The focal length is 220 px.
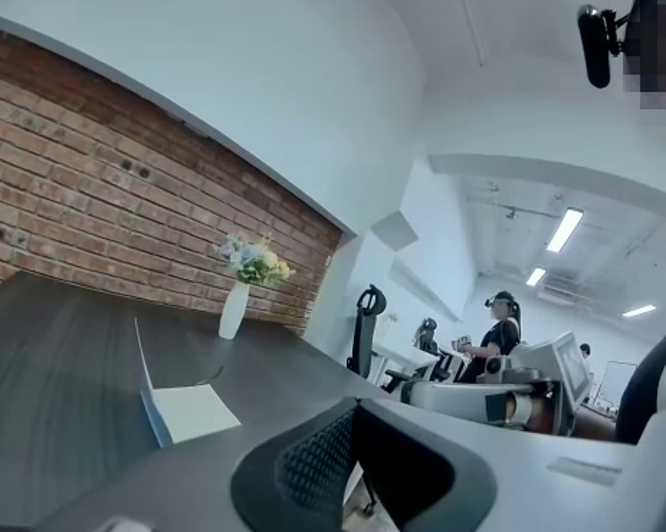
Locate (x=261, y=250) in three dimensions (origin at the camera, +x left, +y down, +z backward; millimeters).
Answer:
(238, -53, -719)

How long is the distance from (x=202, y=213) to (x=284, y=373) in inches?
26.98

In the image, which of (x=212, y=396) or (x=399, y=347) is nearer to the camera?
(x=212, y=396)

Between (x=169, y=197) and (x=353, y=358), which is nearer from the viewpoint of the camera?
(x=169, y=197)

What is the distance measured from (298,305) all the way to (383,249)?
26.19 inches

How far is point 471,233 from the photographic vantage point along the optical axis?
3.333 m

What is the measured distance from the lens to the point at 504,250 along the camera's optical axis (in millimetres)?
3462

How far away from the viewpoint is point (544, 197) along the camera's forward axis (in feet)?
6.346

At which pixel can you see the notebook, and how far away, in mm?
(186,409), 310 mm

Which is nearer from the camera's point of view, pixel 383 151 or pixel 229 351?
pixel 229 351

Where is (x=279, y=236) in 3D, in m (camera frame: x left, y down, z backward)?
(0.267, -0.150, -1.099)

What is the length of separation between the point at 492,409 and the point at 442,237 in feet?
8.371

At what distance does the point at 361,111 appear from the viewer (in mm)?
1104

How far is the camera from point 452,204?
245.5 centimetres

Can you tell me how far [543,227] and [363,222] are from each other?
3.034 meters

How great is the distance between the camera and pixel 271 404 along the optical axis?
43.2 cm

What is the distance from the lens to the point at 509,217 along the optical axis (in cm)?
254.4

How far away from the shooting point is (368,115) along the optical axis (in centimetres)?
114.6
